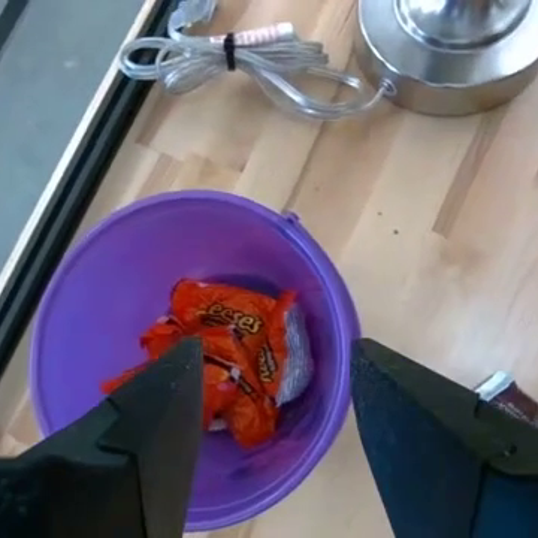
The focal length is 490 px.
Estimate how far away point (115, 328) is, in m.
0.28
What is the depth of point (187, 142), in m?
0.36
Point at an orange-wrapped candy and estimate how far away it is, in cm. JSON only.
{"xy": [230, 350], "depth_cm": 29.1}
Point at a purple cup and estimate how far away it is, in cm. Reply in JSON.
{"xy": [73, 314], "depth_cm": 24.4}
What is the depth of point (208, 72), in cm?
33.7
